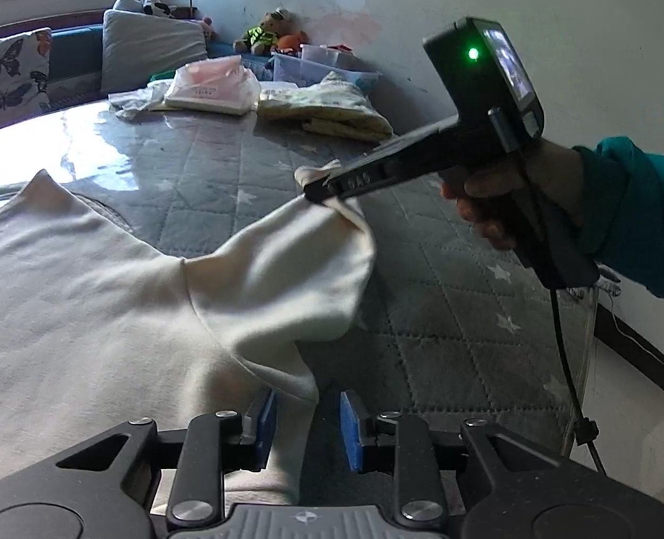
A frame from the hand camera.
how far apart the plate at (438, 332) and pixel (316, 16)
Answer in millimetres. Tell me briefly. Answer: I don't see the plate anywhere in the frame.
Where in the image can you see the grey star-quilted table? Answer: (454, 301)
